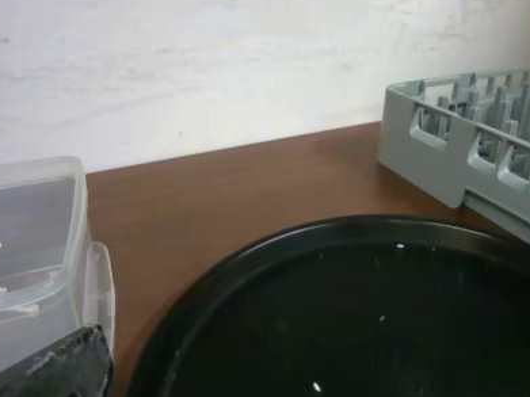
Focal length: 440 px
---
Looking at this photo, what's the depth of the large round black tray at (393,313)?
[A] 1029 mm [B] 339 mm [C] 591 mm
[B]
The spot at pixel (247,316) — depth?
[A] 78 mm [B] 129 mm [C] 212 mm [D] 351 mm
[D]
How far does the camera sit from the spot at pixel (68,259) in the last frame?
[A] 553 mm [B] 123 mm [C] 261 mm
[C]
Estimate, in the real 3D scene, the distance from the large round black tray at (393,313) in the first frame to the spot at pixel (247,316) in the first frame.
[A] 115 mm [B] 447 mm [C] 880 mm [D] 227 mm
[A]
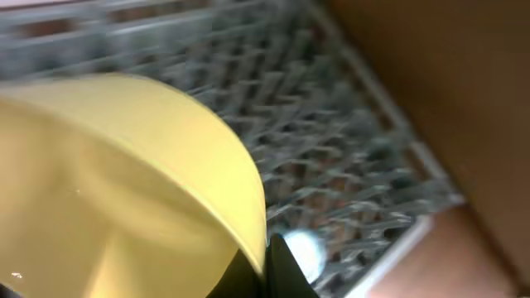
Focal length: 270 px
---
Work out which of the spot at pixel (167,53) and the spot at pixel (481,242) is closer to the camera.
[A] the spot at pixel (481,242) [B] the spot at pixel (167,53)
[B]
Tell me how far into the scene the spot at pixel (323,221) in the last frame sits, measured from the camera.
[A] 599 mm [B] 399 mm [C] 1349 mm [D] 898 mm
[B]
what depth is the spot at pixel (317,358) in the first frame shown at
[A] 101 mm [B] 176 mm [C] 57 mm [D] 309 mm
[D]
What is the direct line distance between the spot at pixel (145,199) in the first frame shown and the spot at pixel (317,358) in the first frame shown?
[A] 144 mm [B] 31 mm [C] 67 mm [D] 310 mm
[D]
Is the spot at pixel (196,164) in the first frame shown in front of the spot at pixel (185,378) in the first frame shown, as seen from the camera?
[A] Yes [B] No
[B]
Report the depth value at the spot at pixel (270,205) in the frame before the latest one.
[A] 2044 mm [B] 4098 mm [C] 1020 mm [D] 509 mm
[D]
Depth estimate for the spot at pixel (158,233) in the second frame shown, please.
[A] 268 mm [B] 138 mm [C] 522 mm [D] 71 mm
[B]
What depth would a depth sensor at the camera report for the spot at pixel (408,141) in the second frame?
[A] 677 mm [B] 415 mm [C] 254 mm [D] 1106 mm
[B]
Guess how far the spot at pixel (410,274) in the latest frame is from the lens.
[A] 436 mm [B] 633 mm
[A]
